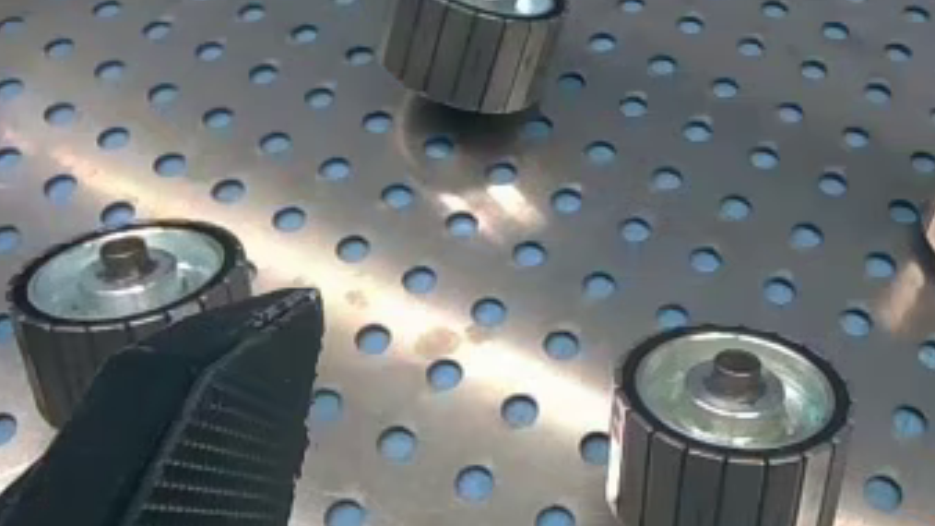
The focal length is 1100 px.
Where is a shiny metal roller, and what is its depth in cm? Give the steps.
Pixel: (474, 31)
Edges: (395, 5), (549, 57)
Apparent size = √((549 - 395)² + (57 - 5)²) = 163 px
True size ≈ 3.5 cm
Distance from the camera = focal length · true size / apparent size = 1100 · 3.5 / 163 = 23.6 cm
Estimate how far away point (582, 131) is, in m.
0.253
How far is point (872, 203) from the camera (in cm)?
24.2
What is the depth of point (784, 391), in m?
0.174
